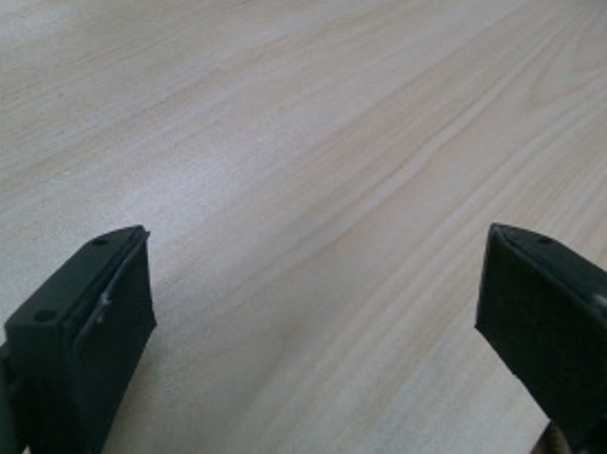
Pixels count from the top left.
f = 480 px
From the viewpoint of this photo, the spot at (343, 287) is 0.138 metres away.
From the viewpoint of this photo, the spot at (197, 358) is 0.117 metres away.
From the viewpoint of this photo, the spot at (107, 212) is 0.122 metres away.
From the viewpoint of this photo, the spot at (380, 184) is 0.157 metres away.
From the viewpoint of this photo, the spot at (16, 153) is 0.119 metres away.
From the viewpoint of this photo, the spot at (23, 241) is 0.112 metres away.
